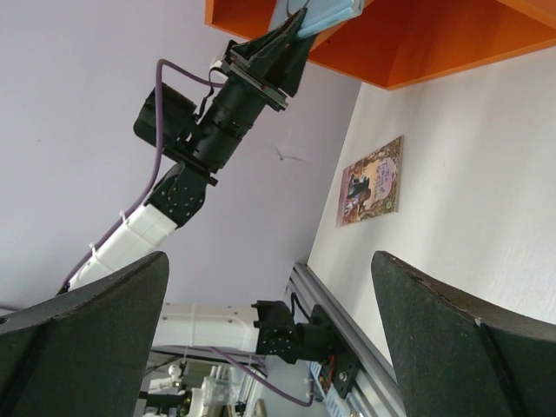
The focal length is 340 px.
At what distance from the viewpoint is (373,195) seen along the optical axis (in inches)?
23.51

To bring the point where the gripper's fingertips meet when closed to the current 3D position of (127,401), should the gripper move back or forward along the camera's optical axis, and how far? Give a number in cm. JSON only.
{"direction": "back", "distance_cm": 4.1}

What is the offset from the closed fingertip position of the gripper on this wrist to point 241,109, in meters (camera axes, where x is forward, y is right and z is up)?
(0.253, -0.039, 0.141)

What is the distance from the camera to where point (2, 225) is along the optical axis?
74.9 centimetres

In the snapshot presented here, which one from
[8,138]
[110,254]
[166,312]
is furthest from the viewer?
[8,138]

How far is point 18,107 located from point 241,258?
590 mm

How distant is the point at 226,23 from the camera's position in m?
0.537

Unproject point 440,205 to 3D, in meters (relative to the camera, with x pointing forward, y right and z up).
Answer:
(0.433, 0.208, 0.008)

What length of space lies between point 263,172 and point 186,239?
0.251 metres

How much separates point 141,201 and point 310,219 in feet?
1.676

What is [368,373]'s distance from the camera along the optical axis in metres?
0.489

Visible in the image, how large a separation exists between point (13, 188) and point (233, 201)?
481mm

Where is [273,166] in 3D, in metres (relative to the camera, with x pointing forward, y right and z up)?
(0.839, -0.011, 0.111)

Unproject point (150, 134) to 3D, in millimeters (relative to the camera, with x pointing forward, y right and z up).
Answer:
(407, -153, 93)

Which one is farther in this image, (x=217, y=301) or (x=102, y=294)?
(x=217, y=301)

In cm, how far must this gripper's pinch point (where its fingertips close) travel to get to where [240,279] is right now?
76.0

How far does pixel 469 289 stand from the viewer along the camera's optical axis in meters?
0.362

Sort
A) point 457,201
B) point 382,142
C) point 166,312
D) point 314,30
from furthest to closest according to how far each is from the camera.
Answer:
point 382,142 > point 166,312 > point 457,201 > point 314,30

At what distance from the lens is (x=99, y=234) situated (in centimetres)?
79.2

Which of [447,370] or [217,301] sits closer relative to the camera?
[447,370]

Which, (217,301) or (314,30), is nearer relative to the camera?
(314,30)

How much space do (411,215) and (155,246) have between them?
0.359 meters

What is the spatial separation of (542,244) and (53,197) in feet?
2.858

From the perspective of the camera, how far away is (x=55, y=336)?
0.072 metres

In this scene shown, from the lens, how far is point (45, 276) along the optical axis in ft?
2.589

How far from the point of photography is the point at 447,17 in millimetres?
493

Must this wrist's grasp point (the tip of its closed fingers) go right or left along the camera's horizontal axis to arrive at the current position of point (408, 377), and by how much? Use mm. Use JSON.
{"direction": "right", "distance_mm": 46}
